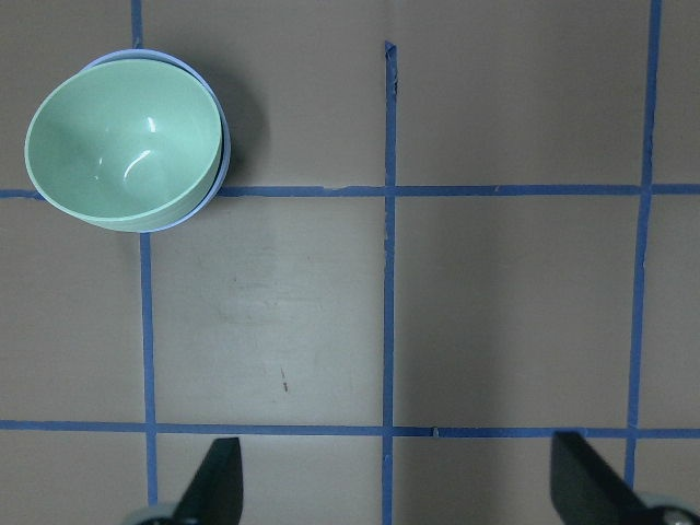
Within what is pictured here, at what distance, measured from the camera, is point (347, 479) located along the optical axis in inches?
20.27

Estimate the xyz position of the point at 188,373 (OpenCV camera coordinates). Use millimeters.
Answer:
(-165, 110, 511)

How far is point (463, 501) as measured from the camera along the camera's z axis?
1.682 ft

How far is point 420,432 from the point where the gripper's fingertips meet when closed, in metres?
0.368

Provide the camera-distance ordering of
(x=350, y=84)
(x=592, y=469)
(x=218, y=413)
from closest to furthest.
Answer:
(x=592, y=469) → (x=350, y=84) → (x=218, y=413)

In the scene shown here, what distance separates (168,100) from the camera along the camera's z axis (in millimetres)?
454

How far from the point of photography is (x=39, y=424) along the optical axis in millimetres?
521

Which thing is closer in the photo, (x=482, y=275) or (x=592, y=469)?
(x=592, y=469)

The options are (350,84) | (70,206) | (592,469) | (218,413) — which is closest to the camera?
(592,469)

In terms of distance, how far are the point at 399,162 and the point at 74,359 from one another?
0.380 metres

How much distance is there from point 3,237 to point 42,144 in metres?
0.151

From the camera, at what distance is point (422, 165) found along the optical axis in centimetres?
48.3

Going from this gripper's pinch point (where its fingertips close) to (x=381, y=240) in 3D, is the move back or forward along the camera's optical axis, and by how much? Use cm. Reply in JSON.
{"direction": "forward", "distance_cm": 33.1}

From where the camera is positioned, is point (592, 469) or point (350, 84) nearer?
point (592, 469)

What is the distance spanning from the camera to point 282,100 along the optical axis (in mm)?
483

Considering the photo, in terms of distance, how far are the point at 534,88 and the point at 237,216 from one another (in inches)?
12.03

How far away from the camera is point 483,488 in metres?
0.511

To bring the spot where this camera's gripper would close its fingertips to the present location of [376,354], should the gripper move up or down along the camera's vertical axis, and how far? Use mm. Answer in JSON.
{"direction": "down", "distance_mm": 32}

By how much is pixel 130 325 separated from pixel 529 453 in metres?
0.419

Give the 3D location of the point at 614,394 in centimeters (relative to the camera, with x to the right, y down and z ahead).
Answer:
(25.6, 12.7, 49.7)

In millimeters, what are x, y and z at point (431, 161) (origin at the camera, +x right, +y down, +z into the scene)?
(75, -98, 483)

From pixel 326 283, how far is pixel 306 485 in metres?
0.208

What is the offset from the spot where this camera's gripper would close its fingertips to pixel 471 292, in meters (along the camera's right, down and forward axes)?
(0.103, -0.030, 0.333)

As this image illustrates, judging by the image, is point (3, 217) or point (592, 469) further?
point (3, 217)

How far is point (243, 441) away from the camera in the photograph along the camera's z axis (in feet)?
1.691

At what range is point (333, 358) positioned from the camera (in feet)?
1.654

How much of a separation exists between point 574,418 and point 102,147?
20.41 inches
